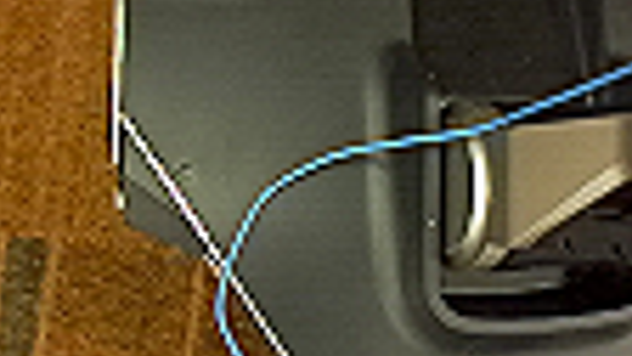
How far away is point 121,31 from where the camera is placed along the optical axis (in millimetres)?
386

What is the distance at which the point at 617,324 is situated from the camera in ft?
1.394

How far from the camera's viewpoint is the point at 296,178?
1.273ft

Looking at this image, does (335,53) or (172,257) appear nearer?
(335,53)

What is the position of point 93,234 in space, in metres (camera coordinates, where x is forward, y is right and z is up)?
(0.667, -0.279, -0.072)

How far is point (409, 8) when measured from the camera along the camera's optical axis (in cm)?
42.1

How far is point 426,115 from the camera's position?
14.63 inches

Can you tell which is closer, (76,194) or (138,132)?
(138,132)

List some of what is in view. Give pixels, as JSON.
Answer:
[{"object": "blue cable", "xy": [301, 172]}]

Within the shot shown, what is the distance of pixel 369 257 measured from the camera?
1.272 ft

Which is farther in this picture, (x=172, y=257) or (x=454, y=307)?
(x=172, y=257)

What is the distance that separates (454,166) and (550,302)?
0.567ft

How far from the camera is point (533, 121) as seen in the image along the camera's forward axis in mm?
337

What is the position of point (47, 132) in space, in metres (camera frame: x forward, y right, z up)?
(0.660, -0.328, 0.055)

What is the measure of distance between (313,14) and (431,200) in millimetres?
175

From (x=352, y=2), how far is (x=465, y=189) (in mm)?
183

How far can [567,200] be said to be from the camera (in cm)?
26.7

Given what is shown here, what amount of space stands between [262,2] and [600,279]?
37.9 cm
